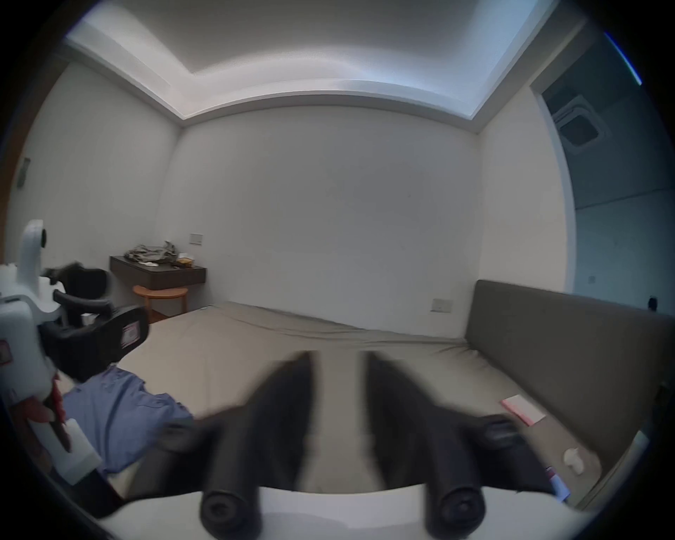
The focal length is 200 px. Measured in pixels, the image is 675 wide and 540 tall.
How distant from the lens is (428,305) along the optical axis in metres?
1.41

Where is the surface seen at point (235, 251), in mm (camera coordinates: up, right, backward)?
(158, -856, -1546)

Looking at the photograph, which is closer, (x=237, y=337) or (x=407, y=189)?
(x=237, y=337)

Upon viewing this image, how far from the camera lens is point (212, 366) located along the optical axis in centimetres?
65.1

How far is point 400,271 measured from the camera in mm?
1426

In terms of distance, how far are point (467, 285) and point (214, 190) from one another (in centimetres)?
233.7

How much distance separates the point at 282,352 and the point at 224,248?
44.33 inches

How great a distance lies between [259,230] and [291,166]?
1.887ft

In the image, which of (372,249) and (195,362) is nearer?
(195,362)

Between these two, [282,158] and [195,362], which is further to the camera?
[282,158]

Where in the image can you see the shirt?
(120, 412)

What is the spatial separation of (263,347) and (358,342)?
0.57 metres

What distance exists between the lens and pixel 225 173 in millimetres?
1521

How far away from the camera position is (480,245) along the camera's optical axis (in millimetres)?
1354

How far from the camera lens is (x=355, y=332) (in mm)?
1347

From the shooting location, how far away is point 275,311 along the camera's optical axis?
1490 mm

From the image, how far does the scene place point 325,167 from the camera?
4.719 feet

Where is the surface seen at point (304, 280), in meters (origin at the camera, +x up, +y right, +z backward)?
(-0.073, -0.242, -1.495)
